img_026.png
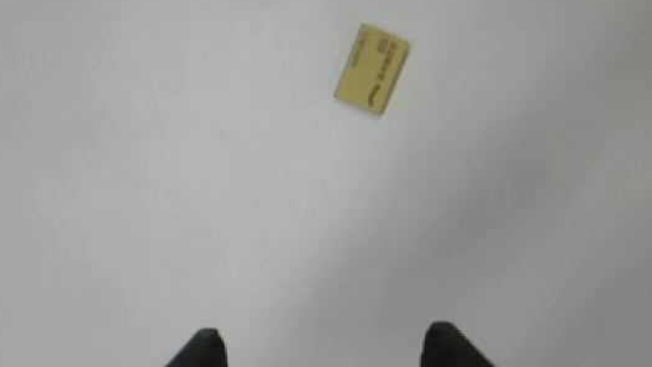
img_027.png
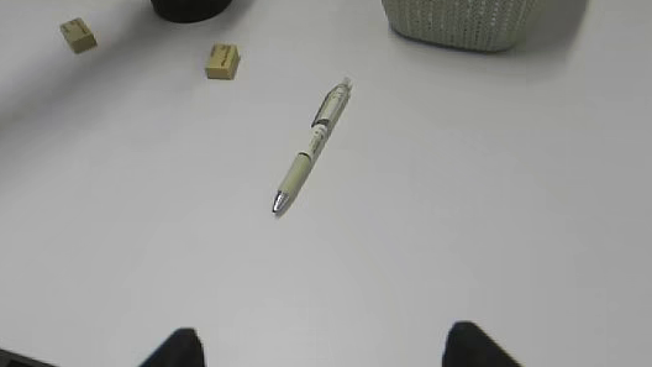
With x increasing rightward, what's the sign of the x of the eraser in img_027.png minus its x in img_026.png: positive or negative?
negative

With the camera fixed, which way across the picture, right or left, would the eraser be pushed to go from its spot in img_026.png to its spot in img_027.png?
left

